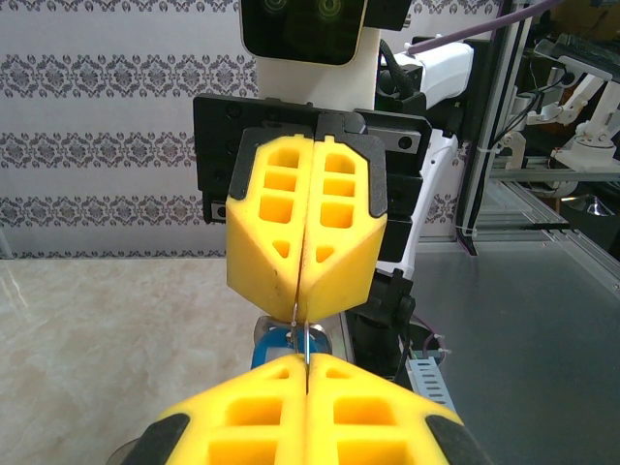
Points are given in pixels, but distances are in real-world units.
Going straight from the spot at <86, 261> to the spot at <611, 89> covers 1.403 m.
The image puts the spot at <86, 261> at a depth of 0.770 m.
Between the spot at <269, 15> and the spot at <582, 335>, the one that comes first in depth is the spot at <269, 15>.
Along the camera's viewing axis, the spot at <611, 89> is 1.048 m out.
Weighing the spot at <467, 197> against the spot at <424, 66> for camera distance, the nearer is the spot at <424, 66>.
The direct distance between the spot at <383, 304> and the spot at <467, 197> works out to 0.406 m.
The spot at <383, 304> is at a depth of 0.481 m.
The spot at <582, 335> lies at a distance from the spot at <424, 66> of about 0.519 m.
